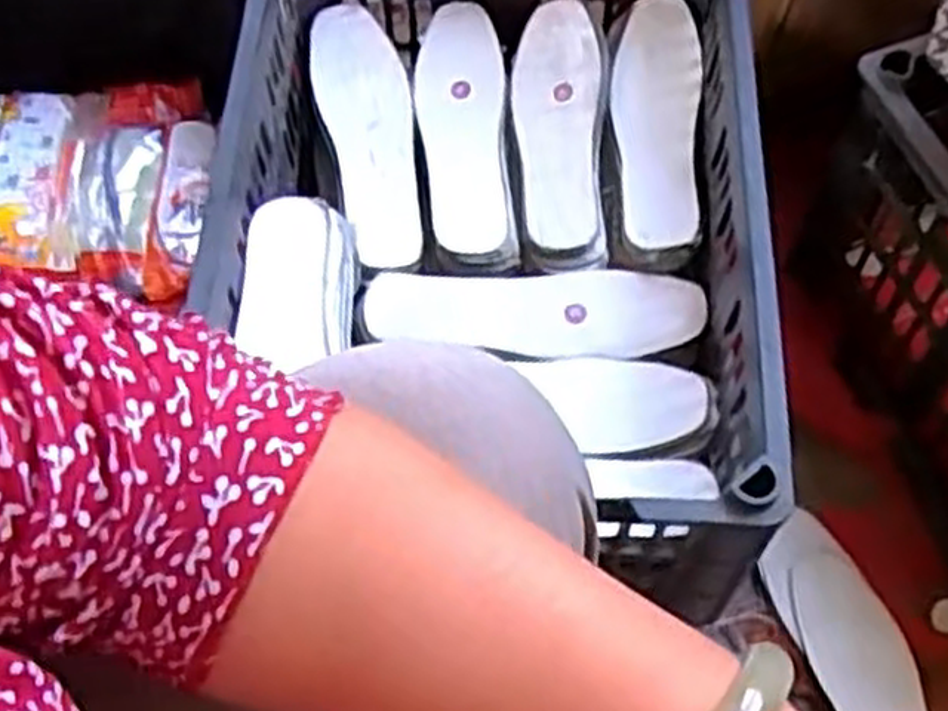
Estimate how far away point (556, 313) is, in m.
0.754
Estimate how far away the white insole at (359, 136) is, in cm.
82.0
